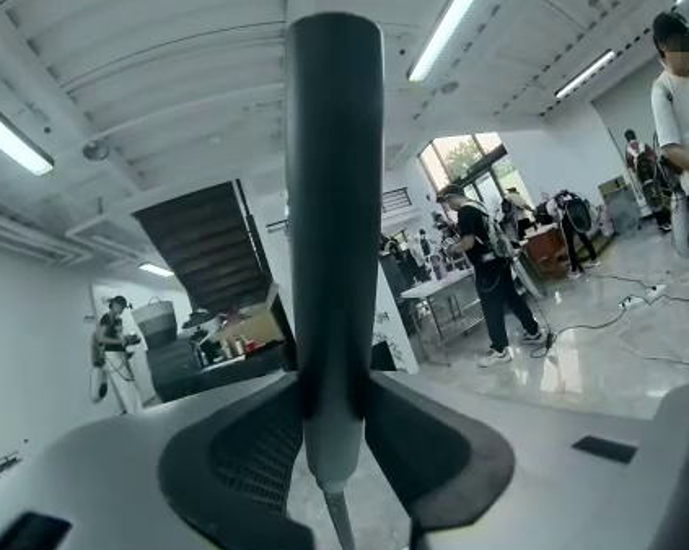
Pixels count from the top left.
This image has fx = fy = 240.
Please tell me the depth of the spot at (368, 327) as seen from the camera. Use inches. 4 in
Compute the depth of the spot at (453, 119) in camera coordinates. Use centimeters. 446 cm
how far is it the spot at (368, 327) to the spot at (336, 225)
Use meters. 0.04 m
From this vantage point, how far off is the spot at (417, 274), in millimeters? 4449 mm
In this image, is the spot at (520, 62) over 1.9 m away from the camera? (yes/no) Yes
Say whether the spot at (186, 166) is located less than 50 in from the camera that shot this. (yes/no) No
